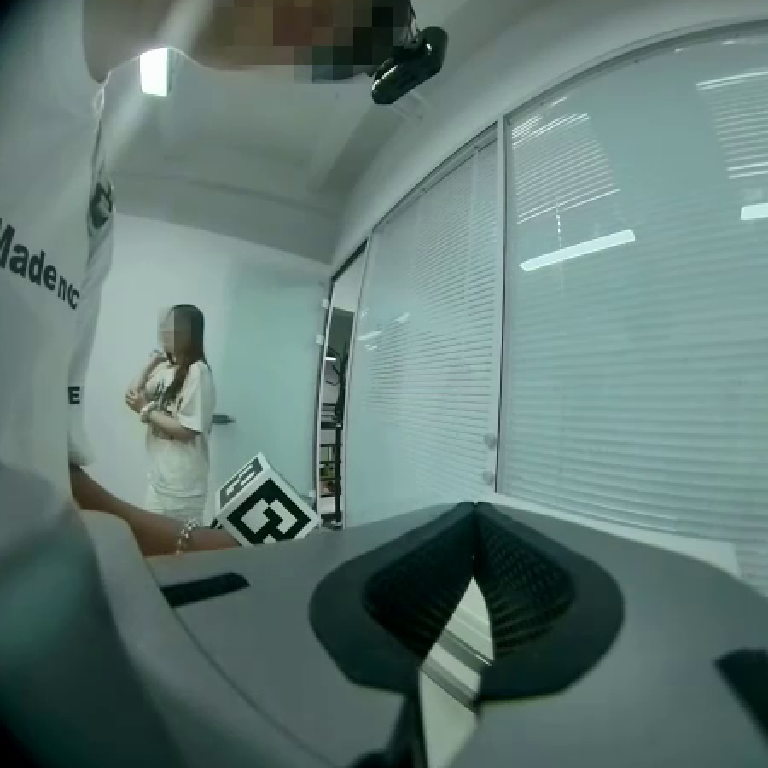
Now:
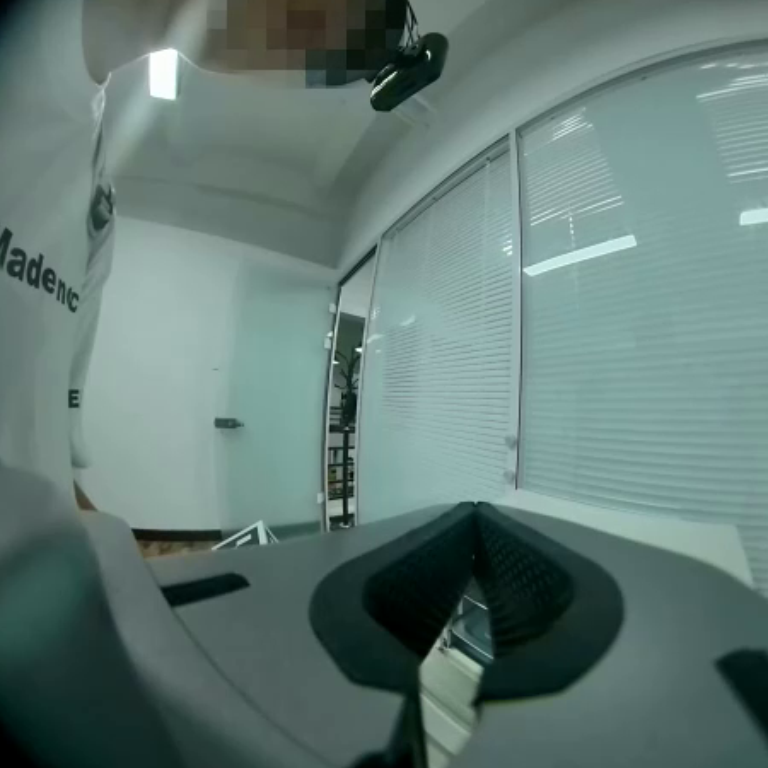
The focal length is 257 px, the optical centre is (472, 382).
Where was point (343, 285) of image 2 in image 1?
[336, 281]
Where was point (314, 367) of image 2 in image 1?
[306, 364]
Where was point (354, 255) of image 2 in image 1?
[346, 249]
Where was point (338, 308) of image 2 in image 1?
[331, 303]
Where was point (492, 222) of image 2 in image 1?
[480, 212]
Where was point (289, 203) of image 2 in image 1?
[282, 198]
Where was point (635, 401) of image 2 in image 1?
[626, 401]
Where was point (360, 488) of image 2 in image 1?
[348, 487]
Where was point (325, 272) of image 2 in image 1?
[318, 267]
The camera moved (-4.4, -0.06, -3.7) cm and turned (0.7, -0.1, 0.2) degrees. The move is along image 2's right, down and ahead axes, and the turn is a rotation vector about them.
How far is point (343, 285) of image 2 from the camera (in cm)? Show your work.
Same point in image 1: (336, 281)
Lens distortion: too large to triangulate
Depth ≈ 201.4 cm
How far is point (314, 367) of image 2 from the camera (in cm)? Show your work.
Same point in image 1: (306, 364)
Lens distortion: too large to triangulate
Depth ≈ 186.7 cm
